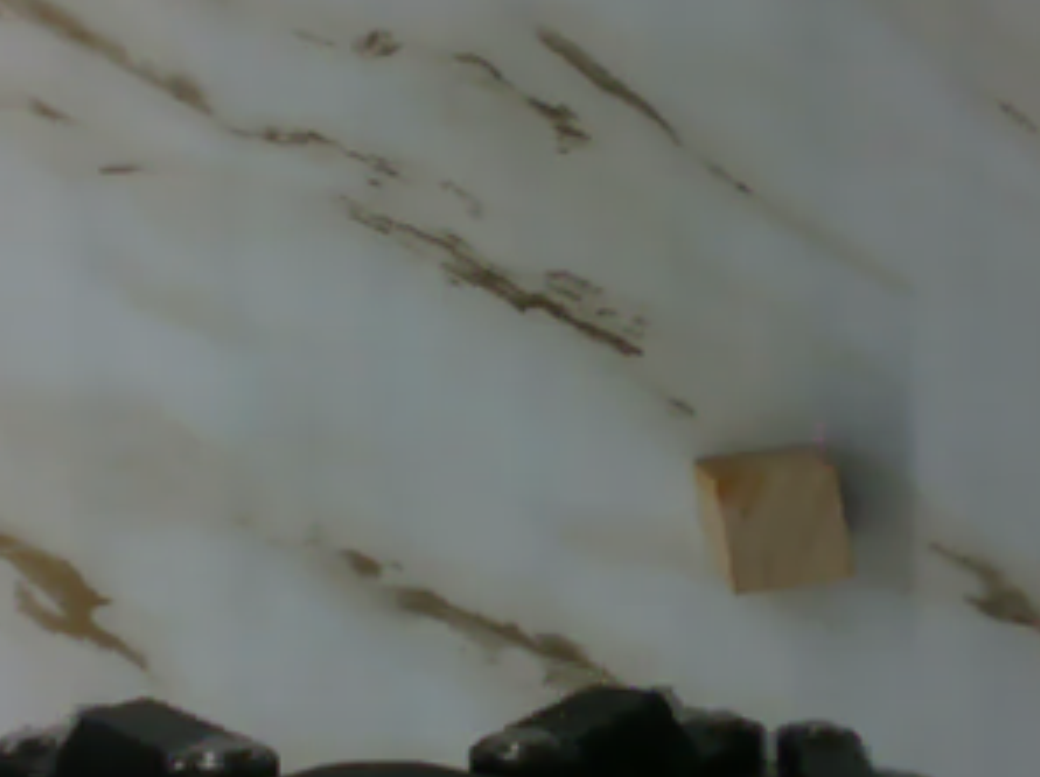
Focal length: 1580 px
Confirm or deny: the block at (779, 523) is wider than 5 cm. no
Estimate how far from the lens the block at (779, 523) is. 39.8 cm
